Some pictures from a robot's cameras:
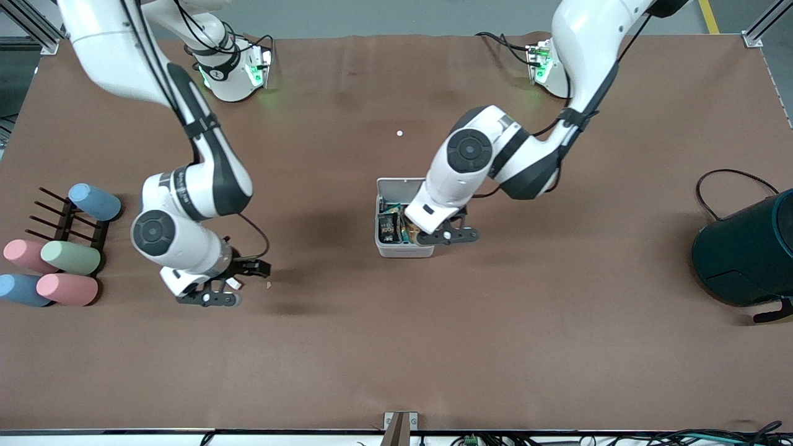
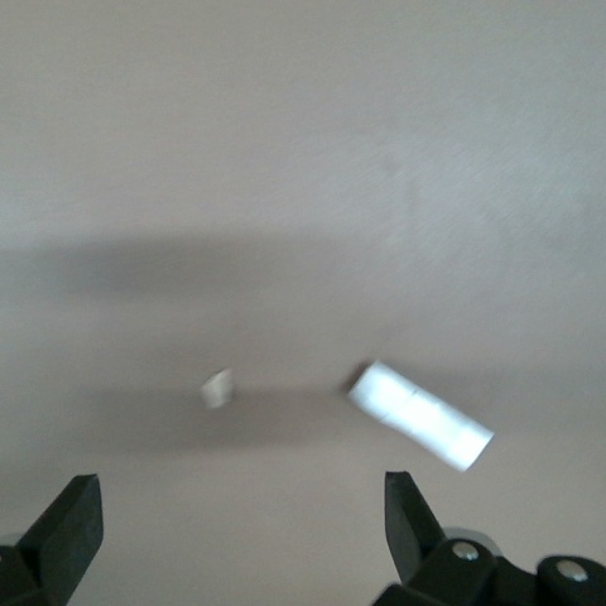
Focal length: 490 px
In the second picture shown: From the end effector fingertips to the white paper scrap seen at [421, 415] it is 11.1 centimetres.
